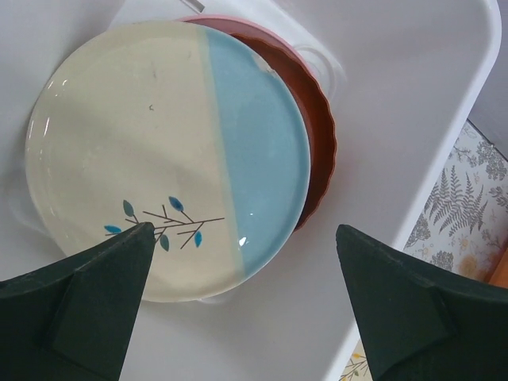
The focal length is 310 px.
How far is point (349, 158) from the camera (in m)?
0.289
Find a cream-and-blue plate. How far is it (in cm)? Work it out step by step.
Position in the image: (167, 151)
Endpoints: (46, 84), (292, 230)
Size in pixels = sqrt((292 - 46)**2 + (230 - 84)**2) = 286 px
Physical size ~ 20.4 cm
Depth = focal length * physical size / size in pixels = 310 * 20.4 / 286 = 22.1 cm
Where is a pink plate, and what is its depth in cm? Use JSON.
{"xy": [265, 34], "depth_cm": 26.1}
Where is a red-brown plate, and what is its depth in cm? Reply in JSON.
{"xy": [320, 151], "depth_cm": 28.7}
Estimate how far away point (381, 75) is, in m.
0.299
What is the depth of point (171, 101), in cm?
22.9
